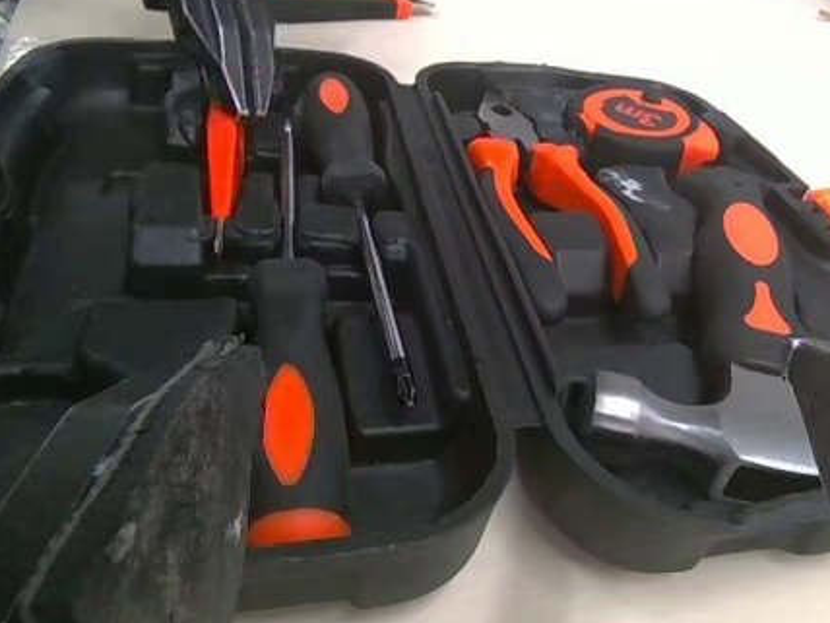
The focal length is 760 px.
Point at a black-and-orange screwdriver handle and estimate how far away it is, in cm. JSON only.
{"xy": [743, 274], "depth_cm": 22.9}
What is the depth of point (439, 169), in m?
0.259
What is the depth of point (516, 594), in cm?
16.1
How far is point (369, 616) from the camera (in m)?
0.153
